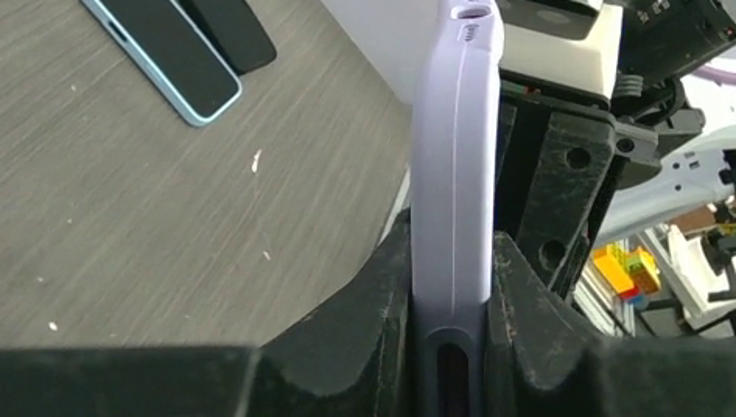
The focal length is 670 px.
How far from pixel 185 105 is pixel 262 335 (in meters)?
0.195

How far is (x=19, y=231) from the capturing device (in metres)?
0.439

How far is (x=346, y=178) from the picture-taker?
0.716m

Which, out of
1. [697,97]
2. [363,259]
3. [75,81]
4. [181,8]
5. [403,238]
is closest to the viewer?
[403,238]

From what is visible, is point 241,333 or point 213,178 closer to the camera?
point 241,333

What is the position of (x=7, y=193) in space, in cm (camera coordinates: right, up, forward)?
(-21.8, 1.1, 44.1)

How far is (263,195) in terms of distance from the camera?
2.007ft

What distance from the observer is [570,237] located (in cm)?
21.6

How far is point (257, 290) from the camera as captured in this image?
56.4cm

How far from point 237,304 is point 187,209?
0.271 ft

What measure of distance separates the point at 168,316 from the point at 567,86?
1.183ft

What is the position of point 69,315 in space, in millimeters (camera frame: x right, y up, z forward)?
(-180, -64, 443)

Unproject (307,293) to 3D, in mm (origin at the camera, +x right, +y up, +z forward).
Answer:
(-50, -72, 606)

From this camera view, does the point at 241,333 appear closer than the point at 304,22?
Yes

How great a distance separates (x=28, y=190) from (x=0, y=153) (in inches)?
1.11

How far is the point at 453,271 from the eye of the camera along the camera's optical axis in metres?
0.098

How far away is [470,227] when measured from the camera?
0.316ft

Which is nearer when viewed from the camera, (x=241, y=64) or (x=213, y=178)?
(x=213, y=178)

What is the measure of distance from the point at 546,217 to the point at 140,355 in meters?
0.192

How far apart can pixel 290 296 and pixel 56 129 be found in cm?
22.1

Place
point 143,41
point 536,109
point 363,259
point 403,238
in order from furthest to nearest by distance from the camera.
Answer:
1. point 363,259
2. point 143,41
3. point 536,109
4. point 403,238

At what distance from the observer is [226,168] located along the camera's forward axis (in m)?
0.589

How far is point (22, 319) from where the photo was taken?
16.60 inches
